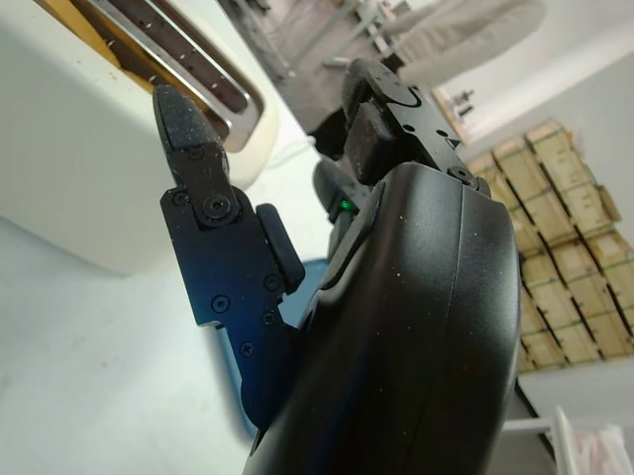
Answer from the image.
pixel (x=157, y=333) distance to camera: 243mm
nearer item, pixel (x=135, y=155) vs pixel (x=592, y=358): Pixel (x=135, y=155)
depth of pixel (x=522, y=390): 3274mm
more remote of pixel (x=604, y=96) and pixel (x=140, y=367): Pixel (x=604, y=96)
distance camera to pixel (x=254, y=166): 181mm
